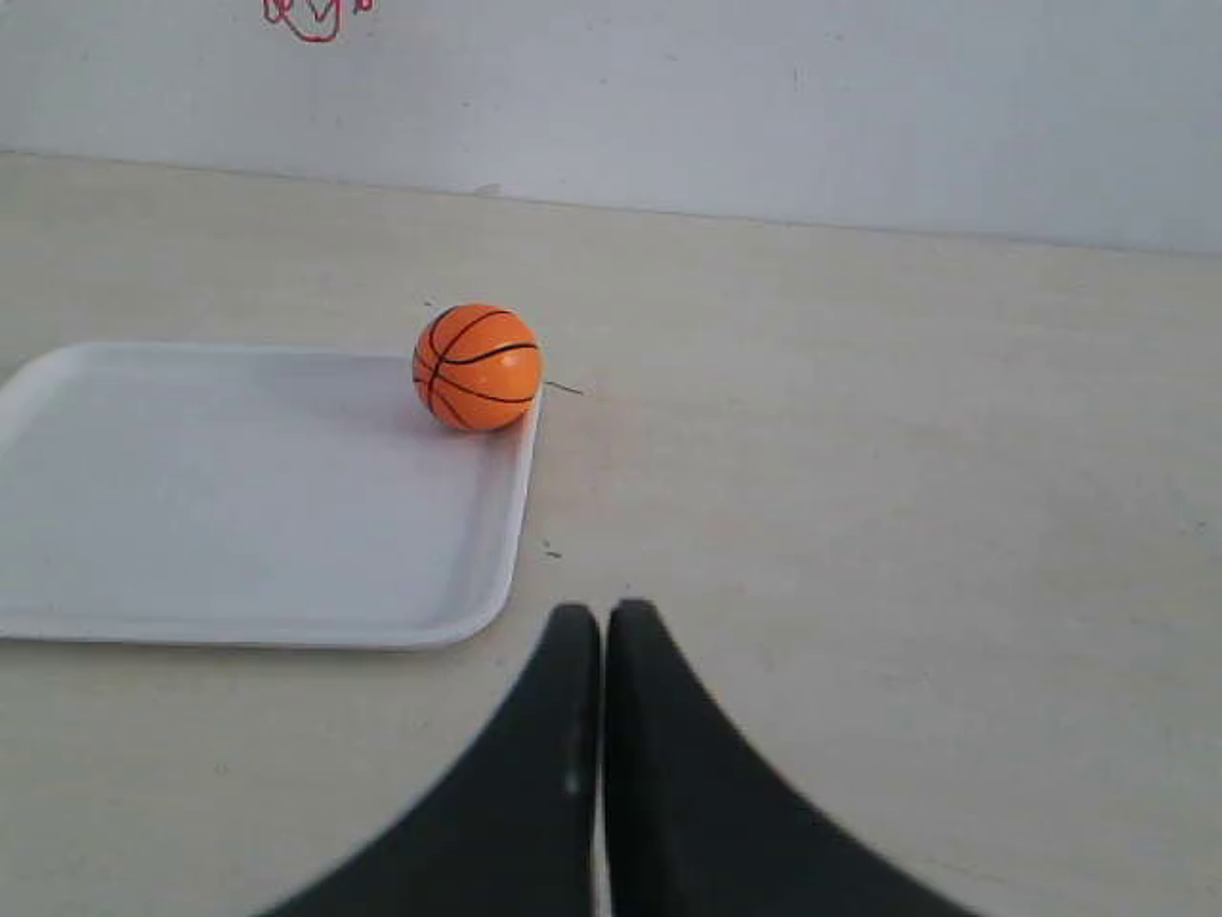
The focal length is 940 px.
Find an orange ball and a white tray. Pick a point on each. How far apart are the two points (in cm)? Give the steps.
Orange ball: at (478, 367), depth ≈ 41.4 cm
White tray: at (228, 518), depth ≈ 40.0 cm
Gap across the image ≈ 12.2 cm
Depth gap = 41.4 − 40.0 = 1.4 cm
Straight-line distance = √(gap across the image² + depth gap²) = √(12.2² + 1.4²) = 12.3 cm
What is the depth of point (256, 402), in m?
0.47
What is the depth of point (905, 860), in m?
0.28
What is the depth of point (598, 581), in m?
0.37
